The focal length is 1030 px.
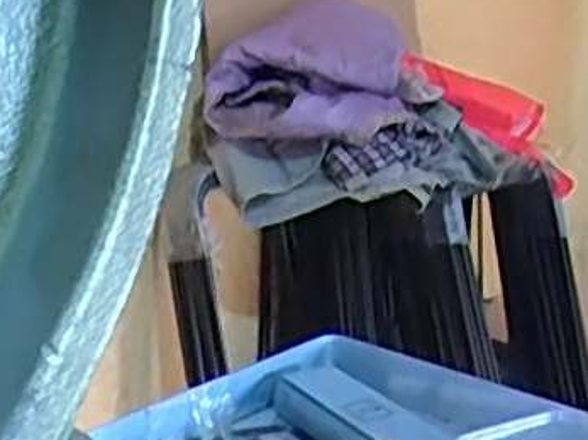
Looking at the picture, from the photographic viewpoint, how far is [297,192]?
152.0 cm

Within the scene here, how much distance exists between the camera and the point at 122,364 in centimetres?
165.5

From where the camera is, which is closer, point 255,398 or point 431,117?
point 255,398

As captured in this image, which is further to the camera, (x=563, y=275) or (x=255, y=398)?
(x=563, y=275)

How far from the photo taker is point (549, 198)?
5.690 ft

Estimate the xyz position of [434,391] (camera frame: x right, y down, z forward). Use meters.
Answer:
(0.106, 0.130, 0.778)

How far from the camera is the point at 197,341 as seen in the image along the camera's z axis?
5.225 ft

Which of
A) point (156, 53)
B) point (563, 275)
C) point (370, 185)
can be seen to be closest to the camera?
point (156, 53)

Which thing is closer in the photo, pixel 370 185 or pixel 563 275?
pixel 370 185

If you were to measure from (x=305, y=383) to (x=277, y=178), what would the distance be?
0.80 metres

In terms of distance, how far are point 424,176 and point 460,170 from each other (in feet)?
0.21

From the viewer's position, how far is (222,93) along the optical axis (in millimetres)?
1563

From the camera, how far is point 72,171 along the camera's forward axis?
221 mm

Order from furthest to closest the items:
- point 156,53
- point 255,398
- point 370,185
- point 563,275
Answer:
point 563,275
point 370,185
point 255,398
point 156,53

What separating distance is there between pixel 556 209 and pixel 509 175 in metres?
0.13

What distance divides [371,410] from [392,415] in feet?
0.05

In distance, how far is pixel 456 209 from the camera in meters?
1.62

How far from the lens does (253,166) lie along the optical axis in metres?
1.53

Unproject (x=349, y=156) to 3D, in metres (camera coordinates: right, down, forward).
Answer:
(0.082, -0.094, 1.514)

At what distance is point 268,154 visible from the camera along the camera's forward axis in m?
1.55

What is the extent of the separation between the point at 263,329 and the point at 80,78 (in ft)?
5.41

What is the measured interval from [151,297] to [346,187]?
0.39m

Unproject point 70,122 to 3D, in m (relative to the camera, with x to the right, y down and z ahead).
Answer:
(-0.049, -0.021, 0.225)
